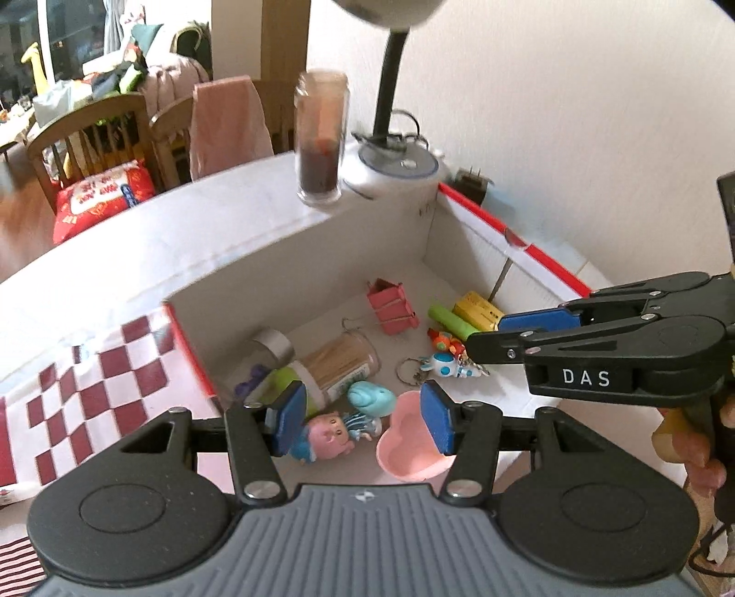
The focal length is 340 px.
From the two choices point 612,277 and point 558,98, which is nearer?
point 558,98

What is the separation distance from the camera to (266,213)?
1.405 feet

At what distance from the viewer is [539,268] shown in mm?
269

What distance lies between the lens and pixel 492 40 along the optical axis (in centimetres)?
43.0

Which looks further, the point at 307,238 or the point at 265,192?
the point at 265,192

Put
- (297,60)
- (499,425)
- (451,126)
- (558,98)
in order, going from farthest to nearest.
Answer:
(297,60) → (451,126) → (558,98) → (499,425)

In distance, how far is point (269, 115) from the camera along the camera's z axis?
2.599ft

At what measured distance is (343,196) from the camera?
0.466m

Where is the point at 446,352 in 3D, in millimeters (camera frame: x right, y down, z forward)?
(75, 40, 302)

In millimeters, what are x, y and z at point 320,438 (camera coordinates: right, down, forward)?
(-30, 92, 229)

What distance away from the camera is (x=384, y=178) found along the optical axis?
18.04 inches

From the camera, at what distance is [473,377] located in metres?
0.303

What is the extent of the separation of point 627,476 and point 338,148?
430 millimetres

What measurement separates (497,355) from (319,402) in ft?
0.430

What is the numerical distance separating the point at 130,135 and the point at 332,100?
1423 millimetres

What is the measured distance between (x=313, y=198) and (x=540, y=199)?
0.394 metres

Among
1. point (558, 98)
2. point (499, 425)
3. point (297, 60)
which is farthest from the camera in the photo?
point (297, 60)

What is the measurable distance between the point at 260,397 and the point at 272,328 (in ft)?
0.229

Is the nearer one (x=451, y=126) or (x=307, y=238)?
(x=307, y=238)

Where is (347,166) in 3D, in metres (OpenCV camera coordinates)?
(-0.024, -0.209, 0.482)

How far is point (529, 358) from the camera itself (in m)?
0.129

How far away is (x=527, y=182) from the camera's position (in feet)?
1.761

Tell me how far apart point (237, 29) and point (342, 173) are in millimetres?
1626
